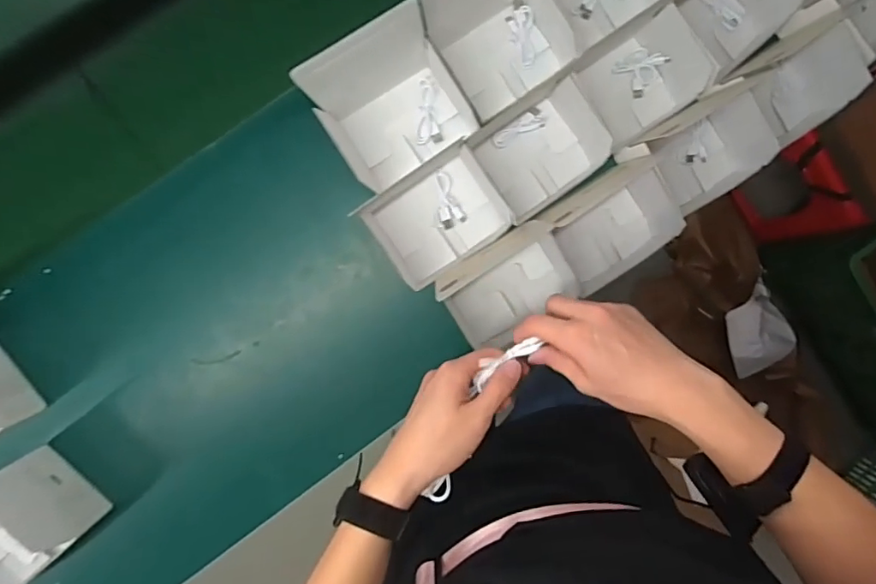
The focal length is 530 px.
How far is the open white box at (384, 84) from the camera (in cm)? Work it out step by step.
Opposite edges: (351, 33), (428, 160)
True span ≈ 16.8 cm
Apparent span = √((428 − 351)² + (160 − 33)²) = 149 px
Depth = focal length × true span / apparent span = 530 × 16.8 / 149 = 59.8 cm
